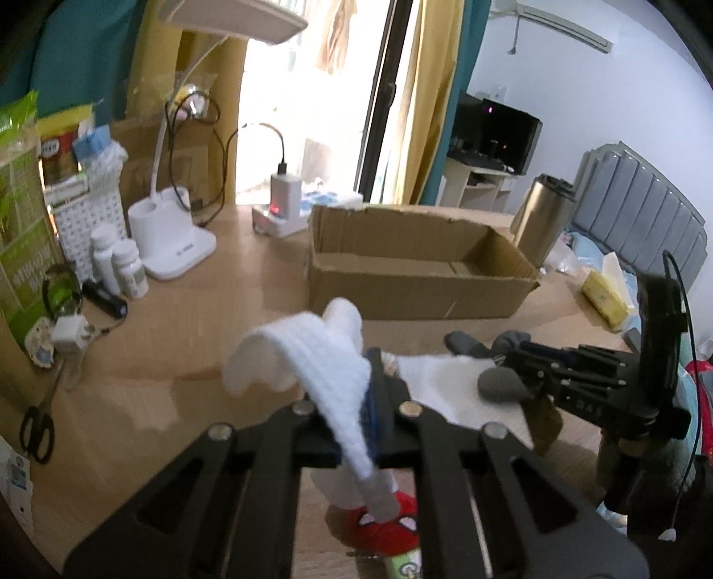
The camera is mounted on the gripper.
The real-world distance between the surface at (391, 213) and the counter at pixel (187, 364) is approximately 28.0cm.
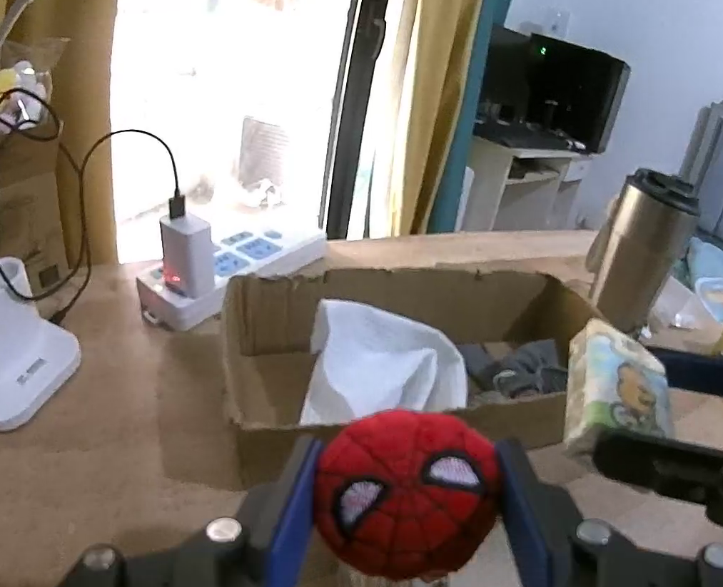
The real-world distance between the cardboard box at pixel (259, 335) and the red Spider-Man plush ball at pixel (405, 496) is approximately 22.2cm.
